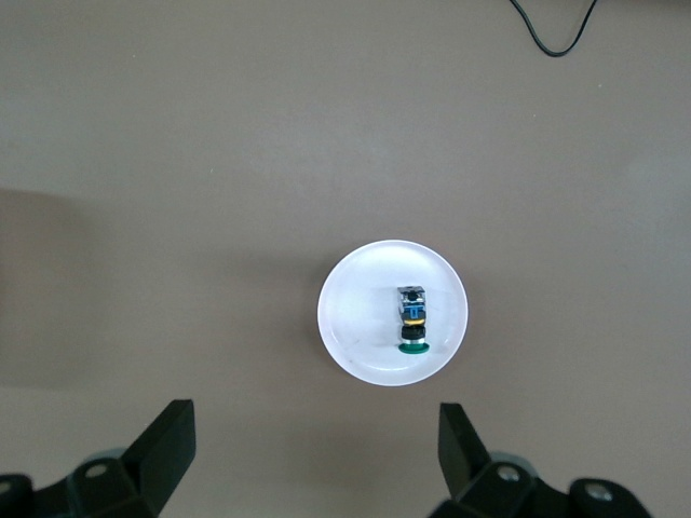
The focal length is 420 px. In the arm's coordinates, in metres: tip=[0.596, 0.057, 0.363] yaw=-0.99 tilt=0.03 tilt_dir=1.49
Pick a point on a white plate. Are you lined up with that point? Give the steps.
White plate: at (358, 317)
Where the gripper would land: (342, 279)
Offset right in the image ~ 0.020 m
Offset up in the image ~ -0.050 m
Image right, in the arm's axes = (cos(yaw), sin(yaw)) = (cos(-0.99), sin(-0.99)) = (0.549, -0.836)
Image up, in the arm's axes = (-sin(yaw), cos(yaw)) = (0.836, 0.549)
Move = offset right * image right + offset up * image up = 0.020 * (0.549, -0.836) + (-0.050) * (0.836, 0.549) = (-0.031, -0.044) m
New position = tip + move = (0.596, 0.057) + (-0.031, -0.044) = (0.565, 0.013) m
Length of the move = sqrt((-0.031)**2 + (-0.044)**2) = 0.054 m
Lined up (within 0.02 m)? 0.054 >= 0.02, so no
